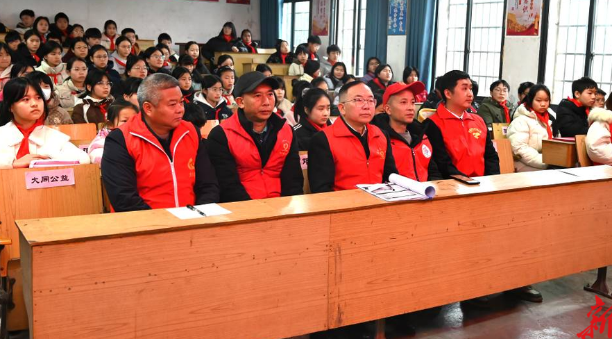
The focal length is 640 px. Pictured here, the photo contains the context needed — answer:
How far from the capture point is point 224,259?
2131 mm

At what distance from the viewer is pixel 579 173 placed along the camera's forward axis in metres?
3.12

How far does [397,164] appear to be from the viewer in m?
3.24

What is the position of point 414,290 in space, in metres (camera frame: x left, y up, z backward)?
(-0.43, -0.48, -2.54)

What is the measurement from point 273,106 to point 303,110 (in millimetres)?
1150

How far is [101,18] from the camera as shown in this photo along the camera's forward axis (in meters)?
11.8

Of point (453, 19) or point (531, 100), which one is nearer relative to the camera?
point (531, 100)

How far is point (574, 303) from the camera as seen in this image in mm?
3209

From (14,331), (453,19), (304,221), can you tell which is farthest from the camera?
(453,19)

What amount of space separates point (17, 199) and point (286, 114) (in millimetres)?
2933

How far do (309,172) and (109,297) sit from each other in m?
1.23

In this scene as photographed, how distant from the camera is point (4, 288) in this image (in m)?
2.54

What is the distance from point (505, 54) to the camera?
314 inches

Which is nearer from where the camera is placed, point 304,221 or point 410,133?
point 304,221

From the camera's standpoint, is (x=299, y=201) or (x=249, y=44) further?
(x=249, y=44)

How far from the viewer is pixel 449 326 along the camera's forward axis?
9.49 feet

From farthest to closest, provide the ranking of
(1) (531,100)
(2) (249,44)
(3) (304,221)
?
1. (2) (249,44)
2. (1) (531,100)
3. (3) (304,221)

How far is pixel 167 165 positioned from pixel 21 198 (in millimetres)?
610

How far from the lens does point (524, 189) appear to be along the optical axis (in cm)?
274

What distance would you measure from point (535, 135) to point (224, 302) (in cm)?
343

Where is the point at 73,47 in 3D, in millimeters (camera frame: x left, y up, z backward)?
(2844, 1490, -7935)

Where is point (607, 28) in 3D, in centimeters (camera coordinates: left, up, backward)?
(-331, 154, -695)

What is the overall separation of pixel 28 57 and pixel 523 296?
6341mm
